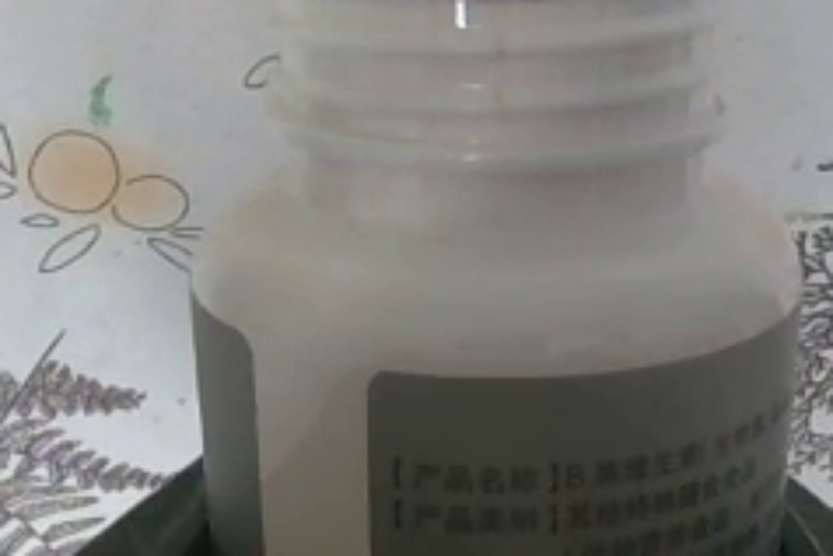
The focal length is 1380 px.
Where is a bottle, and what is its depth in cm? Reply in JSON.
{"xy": [495, 330], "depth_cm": 9.3}
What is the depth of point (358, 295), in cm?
9.5
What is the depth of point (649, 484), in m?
0.10
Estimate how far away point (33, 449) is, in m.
0.20
